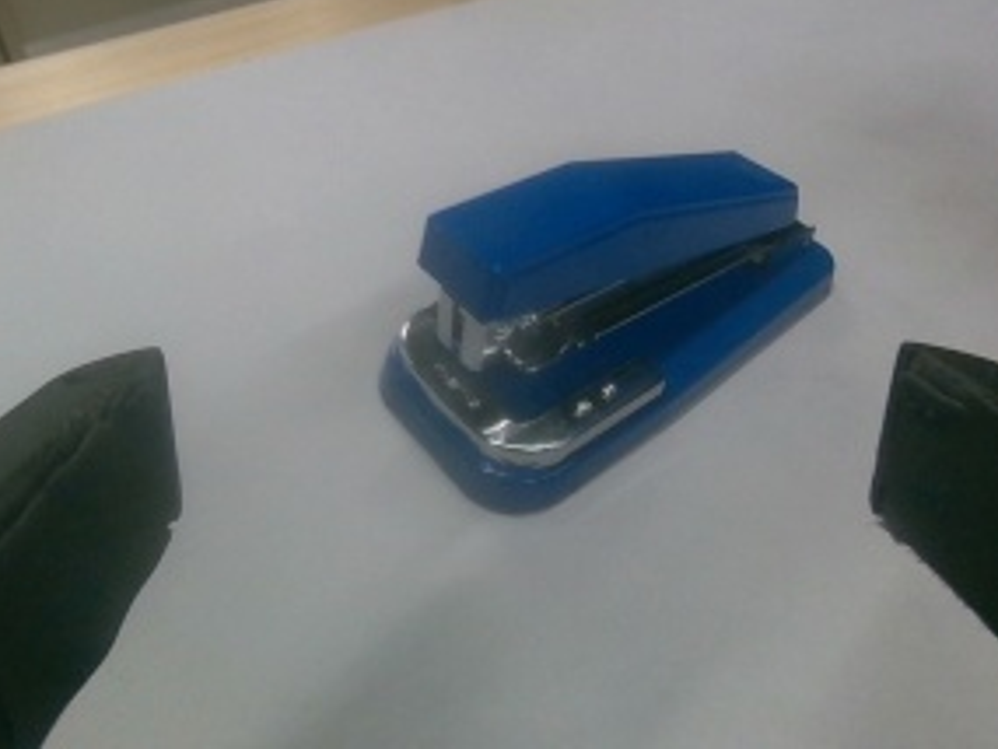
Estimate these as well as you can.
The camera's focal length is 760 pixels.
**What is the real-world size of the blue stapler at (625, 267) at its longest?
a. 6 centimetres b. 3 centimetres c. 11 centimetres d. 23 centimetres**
c

